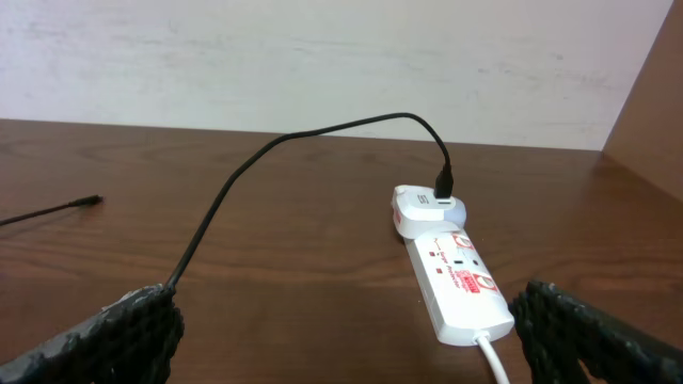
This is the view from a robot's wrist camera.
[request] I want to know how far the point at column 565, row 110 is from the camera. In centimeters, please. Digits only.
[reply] 60.4
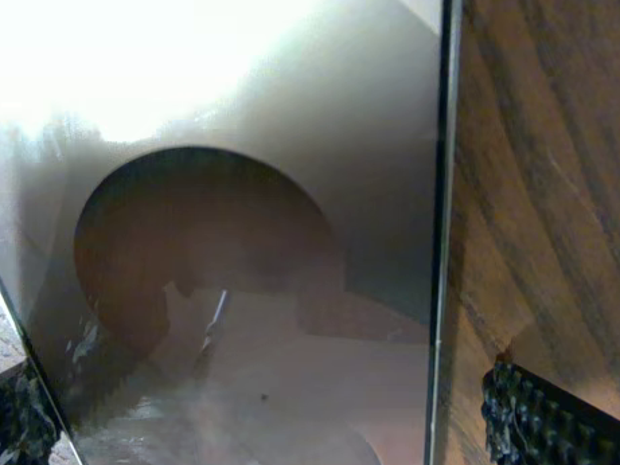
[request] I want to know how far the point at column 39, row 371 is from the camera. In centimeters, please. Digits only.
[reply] 9.2
